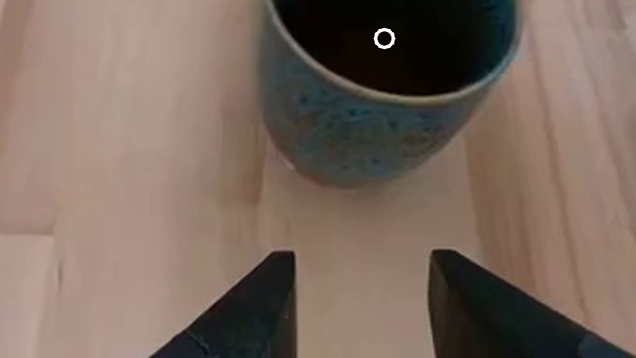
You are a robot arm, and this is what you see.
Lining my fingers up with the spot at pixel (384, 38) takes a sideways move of 1 inch right.
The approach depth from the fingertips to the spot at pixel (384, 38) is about 8 inches.
